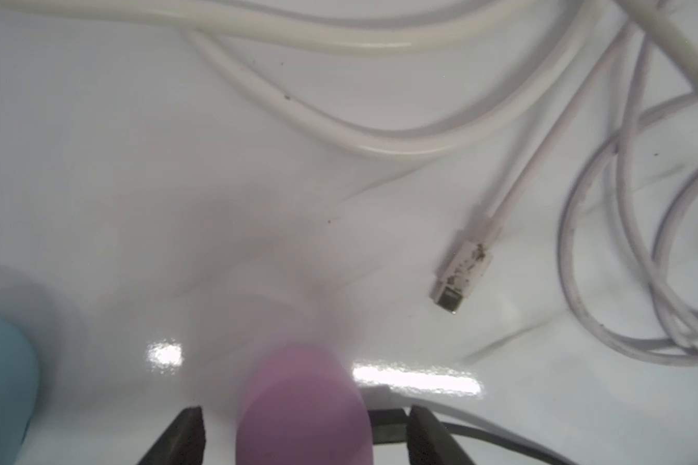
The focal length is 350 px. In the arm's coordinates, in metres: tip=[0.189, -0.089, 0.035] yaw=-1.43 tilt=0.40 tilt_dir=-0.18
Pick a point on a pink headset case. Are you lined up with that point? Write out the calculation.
Pink headset case: pixel (302, 447)
Spot straight below the gripper: (307, 429)
Error right in the picture ≈ -0.002 m
Error up in the picture ≈ -0.003 m
Picture right, in the arm's axes = (cos(yaw), sin(yaw)) = (cos(-1.43), sin(-1.43)) = (0.140, -0.990)
Picture up, in the arm's axes = (-sin(yaw), cos(yaw)) = (0.990, 0.140)
Move = error right * picture right + error up * picture up = -0.002 * (0.140, -0.990) + (-0.003) * (0.990, 0.140) = (-0.003, 0.002) m
Goal = tip + move = (0.189, -0.089) + (-0.003, 0.002) = (0.186, -0.087) m
Length of the move = sqrt((-0.003)^2 + 0.002^2) = 0.004 m
Lined up (within 0.02 m)? 0.004 < 0.02, so yes
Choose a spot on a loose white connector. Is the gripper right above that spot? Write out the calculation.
Loose white connector: pixel (461, 274)
Spot straight below the gripper: (307, 429)
Error right in the picture ≈ 0.056 m
Error up in the picture ≈ 0.034 m
Picture right, in the arm's axes = (cos(yaw), sin(yaw)) = (cos(-1.43), sin(-1.43)) = (0.140, -0.990)
Picture up, in the arm's axes = (-sin(yaw), cos(yaw)) = (0.990, 0.140)
Move = error right * picture right + error up * picture up = 0.056 * (0.140, -0.990) + 0.034 * (0.990, 0.140) = (0.042, -0.051) m
Goal = tip + move = (0.189, -0.089) + (0.042, -0.051) = (0.231, -0.140) m
Length of the move = sqrt(0.042^2 + (-0.051)^2) = 0.066 m
Lined up (within 0.02 m)? 0.066 >= 0.02, so no
